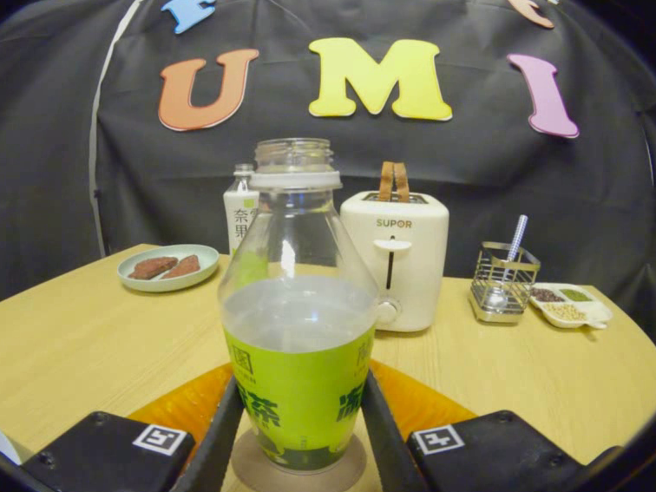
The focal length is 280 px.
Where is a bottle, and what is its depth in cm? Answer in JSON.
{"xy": [299, 290], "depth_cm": 9.0}
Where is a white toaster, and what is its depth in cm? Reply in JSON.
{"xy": [396, 229], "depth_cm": 27.3}
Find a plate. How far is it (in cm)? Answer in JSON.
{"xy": [180, 251], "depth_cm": 56.2}
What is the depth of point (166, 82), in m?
0.593
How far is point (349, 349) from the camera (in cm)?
9.2
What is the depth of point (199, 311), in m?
0.360
